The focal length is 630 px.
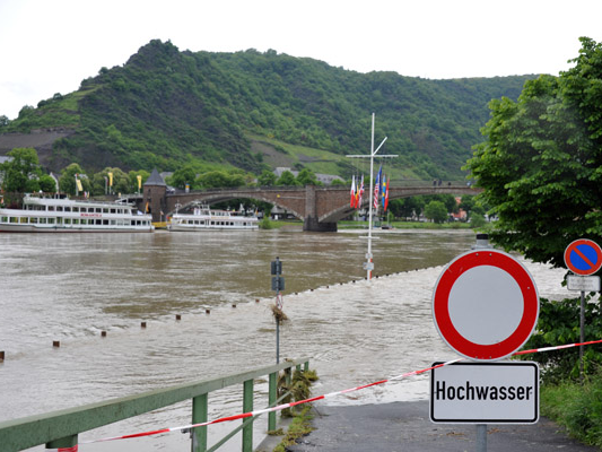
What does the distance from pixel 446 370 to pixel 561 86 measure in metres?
7.10

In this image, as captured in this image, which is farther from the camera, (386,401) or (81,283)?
(81,283)

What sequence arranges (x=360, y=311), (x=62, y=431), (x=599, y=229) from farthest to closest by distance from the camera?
(x=360, y=311), (x=599, y=229), (x=62, y=431)

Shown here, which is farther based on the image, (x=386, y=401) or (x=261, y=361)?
(x=261, y=361)

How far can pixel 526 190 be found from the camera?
27.6ft

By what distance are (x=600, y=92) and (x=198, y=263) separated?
3040 cm

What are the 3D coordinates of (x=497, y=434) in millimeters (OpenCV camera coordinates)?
(1898, 2013, 6013)

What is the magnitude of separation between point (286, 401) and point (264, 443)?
1.65 meters

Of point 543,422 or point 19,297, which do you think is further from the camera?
point 19,297

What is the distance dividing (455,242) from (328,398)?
62248 millimetres

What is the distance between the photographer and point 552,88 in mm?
9075

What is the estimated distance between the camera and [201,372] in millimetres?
11168

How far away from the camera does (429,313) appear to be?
1854 cm

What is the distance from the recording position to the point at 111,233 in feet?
260

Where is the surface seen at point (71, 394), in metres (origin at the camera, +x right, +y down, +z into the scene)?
(-3.50, 2.58, 9.67)

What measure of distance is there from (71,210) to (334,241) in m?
34.3

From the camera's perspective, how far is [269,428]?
634 centimetres

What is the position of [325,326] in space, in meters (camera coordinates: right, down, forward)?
(0.63, 2.53, 15.83)

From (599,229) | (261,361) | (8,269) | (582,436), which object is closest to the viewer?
(582,436)

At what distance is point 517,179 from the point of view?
8847mm

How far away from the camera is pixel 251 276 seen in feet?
97.2

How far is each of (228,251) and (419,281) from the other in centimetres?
2450

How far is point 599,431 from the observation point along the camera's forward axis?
17.4ft
